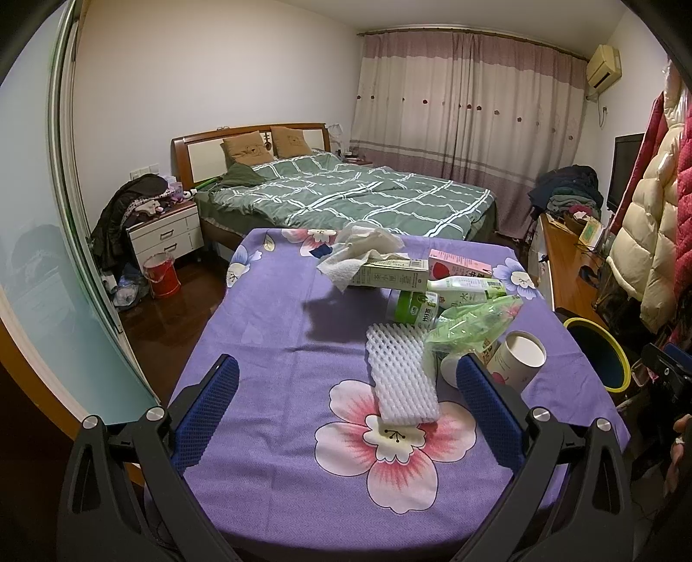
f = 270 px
Prompt: Does the camera see the surface at (259, 352) at a greater distance than the surface at (415, 411)? Return a boolean.
Response: True

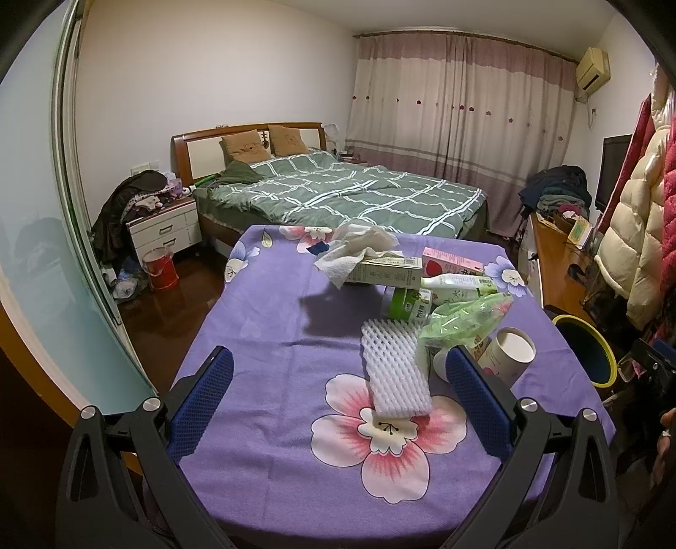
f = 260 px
Prompt: Does the camera see the surface at (445, 281) at a greater distance than the surface at (233, 126)? Return a boolean.
Response: False

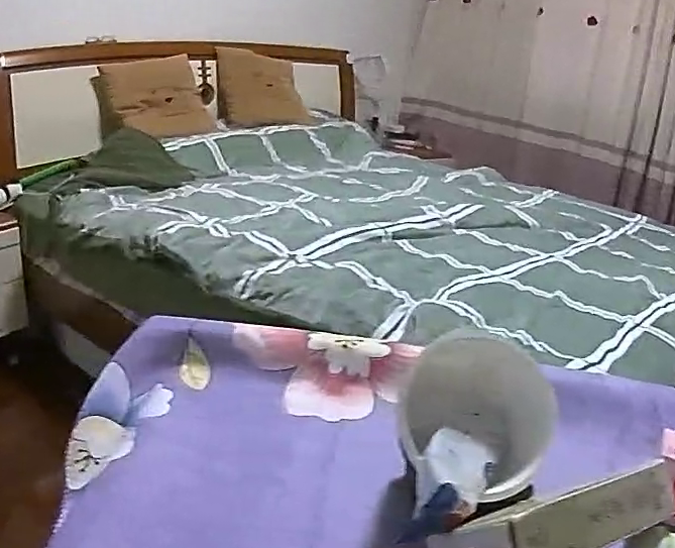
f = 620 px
Prompt: Does the camera see the surface at (204, 78) at a greater distance than the surface at (560, 155)? Return a boolean.
Response: False

